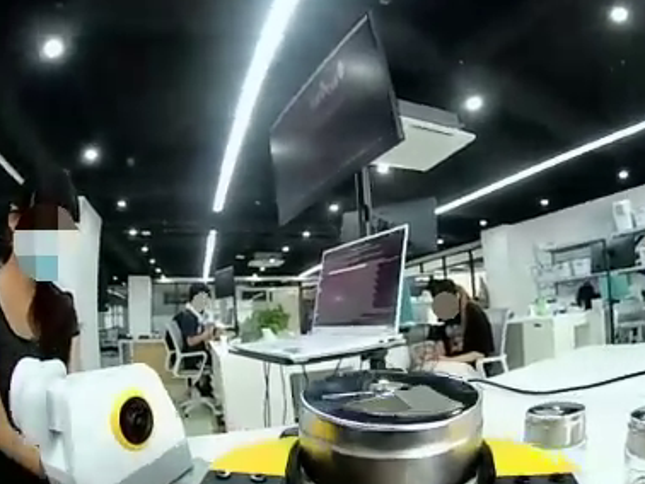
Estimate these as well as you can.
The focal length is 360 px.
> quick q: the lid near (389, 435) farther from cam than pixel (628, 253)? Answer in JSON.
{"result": false}
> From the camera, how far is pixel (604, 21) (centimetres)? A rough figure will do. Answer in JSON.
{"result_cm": 175}
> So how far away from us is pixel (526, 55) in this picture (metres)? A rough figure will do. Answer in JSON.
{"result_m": 2.43}
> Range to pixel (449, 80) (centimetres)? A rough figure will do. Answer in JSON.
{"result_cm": 293}
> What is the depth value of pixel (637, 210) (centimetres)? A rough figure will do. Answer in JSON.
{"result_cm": 362}
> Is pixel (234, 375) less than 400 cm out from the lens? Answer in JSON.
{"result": true}
